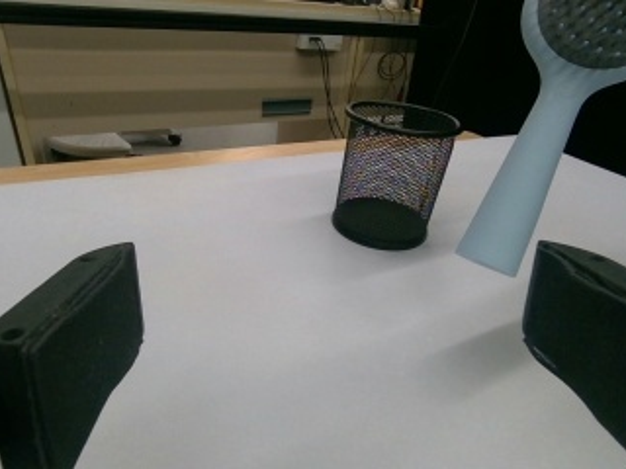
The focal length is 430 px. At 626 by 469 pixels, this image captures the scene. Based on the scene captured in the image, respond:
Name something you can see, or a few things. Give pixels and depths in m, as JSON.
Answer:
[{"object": "hairbrush handle", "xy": [525, 184], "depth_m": 0.208}]

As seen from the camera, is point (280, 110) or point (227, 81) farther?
point (280, 110)

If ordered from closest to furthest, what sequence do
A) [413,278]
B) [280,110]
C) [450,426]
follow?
[450,426]
[413,278]
[280,110]

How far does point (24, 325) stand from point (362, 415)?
181 mm

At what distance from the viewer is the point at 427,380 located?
0.765 ft

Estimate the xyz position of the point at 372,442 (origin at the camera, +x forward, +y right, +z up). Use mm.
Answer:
(197, 27, -96)

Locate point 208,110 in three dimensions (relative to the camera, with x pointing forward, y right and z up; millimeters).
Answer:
(1489, -374, 442)

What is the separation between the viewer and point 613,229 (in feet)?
1.399

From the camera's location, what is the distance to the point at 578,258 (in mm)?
83

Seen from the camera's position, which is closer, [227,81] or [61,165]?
[61,165]

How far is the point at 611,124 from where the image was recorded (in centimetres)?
99.8

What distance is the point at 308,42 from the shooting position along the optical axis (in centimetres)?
150.7

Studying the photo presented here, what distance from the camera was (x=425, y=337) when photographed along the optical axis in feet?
0.861

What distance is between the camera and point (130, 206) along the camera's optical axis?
0.360 meters

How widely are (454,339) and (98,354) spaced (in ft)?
0.762

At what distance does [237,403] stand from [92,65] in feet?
4.399

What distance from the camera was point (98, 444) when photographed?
178 mm

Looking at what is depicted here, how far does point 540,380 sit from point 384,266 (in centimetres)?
12.3
